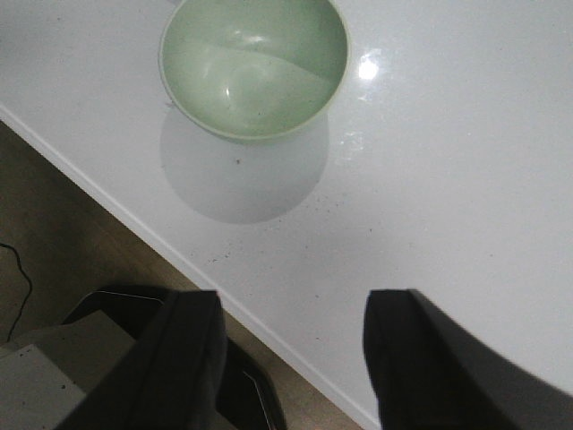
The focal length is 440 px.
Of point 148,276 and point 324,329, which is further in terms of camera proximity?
point 148,276

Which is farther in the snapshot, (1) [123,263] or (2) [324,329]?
(1) [123,263]

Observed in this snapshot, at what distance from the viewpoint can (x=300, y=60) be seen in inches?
14.29

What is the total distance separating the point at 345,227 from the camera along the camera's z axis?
1.124 feet

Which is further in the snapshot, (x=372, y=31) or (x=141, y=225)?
(x=372, y=31)

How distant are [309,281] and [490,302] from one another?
13.3cm

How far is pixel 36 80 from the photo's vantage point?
1.243 feet

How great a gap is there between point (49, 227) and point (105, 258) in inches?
6.64

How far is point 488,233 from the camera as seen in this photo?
0.340 m

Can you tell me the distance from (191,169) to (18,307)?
3.141 feet

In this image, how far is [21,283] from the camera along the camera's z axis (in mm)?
1091

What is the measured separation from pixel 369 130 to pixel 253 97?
0.330 feet

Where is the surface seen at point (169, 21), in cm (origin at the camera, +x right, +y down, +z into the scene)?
(-8.2, -13.2, 32.1)

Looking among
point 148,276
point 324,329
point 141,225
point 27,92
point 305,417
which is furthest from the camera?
point 148,276

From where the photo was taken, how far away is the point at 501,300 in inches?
12.87

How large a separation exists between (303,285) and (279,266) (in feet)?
0.074

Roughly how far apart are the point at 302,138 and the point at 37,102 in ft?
0.736

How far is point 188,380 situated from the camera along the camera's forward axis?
0.265ft

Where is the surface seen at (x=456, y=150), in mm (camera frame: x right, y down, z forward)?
(140, -44, 358)

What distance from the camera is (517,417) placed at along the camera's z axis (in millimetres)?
66

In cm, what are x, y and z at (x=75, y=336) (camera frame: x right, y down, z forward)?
(-37.6, 23.8, 80.4)

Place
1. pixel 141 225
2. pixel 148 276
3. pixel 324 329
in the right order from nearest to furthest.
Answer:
pixel 324 329 < pixel 141 225 < pixel 148 276

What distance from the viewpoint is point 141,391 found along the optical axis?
0.258 ft
